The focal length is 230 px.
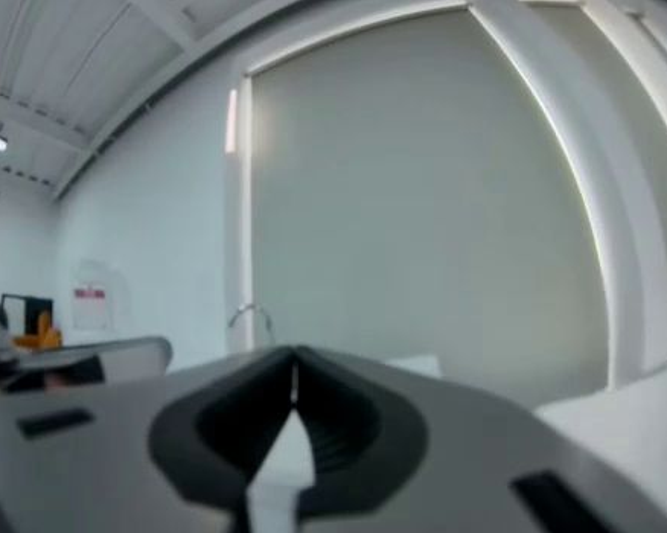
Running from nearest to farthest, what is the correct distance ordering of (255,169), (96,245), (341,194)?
(341,194) → (255,169) → (96,245)

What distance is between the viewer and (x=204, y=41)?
0.927 metres

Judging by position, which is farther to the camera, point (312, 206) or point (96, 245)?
point (96, 245)

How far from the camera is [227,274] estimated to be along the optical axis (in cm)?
90.9

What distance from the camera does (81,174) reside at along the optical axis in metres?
1.743

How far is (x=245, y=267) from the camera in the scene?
1021mm

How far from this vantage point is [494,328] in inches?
30.72

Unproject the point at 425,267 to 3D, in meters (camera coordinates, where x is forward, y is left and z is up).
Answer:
(0.860, -0.346, -0.007)

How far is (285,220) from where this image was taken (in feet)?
3.358

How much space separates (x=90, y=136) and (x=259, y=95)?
2.245 m

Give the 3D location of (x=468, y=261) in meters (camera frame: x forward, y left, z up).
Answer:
(0.822, -0.502, 0.011)

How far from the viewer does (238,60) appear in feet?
3.472

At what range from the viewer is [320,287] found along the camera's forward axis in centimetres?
95.7

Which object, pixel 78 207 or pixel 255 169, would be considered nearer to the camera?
pixel 255 169

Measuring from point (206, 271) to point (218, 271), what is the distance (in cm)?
8.0

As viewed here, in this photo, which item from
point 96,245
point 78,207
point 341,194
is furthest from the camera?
point 78,207

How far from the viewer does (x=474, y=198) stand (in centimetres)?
82.6

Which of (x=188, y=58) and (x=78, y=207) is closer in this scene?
(x=188, y=58)

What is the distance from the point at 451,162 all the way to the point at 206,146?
47.79 inches

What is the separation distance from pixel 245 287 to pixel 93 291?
1.077 meters

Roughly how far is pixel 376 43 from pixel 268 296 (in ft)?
4.910

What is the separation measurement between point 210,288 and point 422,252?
88.5 cm

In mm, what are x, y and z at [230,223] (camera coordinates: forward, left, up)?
(952, 461, 192)
